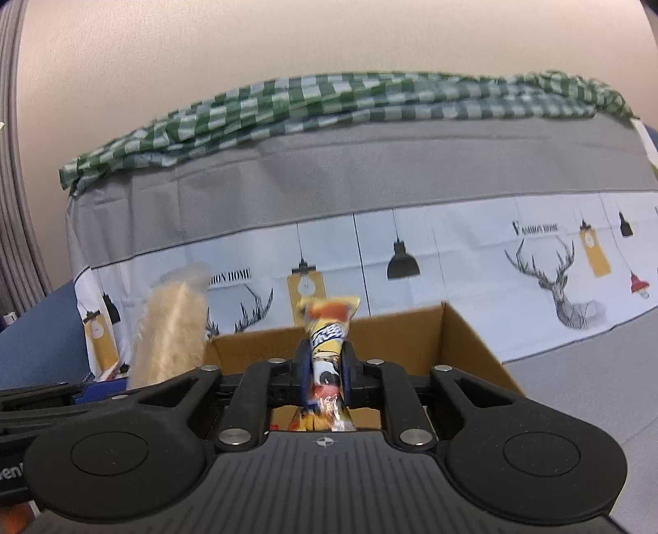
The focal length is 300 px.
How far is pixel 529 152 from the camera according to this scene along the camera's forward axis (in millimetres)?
511

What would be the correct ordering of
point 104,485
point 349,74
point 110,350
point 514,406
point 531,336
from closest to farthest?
1. point 104,485
2. point 514,406
3. point 531,336
4. point 110,350
5. point 349,74

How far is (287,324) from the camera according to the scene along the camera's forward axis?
20.33 inches

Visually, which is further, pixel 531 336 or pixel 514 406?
pixel 531 336

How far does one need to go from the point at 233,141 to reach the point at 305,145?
5.16 inches

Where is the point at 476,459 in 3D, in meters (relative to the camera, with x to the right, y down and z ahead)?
(0.029, 0.036, 0.047)

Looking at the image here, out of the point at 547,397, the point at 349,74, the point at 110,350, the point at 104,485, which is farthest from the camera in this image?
the point at 349,74

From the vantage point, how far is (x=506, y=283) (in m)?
0.481

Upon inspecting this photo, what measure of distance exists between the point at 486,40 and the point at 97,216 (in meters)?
1.054

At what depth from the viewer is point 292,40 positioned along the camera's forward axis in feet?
1.909

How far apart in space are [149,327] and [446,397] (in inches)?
5.68

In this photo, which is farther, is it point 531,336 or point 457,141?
point 457,141

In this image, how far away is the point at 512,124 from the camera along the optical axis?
511 mm

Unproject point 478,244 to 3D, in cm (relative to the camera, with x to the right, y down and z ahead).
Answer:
(27.6, -5.4, 50.2)

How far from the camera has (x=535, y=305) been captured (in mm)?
453

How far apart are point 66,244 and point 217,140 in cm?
66.2

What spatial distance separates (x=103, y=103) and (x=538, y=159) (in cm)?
109.4

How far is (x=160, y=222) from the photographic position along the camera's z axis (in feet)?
1.702

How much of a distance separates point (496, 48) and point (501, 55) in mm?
25

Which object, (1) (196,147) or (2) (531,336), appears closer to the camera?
(2) (531,336)

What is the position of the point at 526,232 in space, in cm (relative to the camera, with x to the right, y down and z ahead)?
(38.5, -8.1, 49.5)

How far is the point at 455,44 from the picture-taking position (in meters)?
0.581

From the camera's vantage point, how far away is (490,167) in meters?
0.511
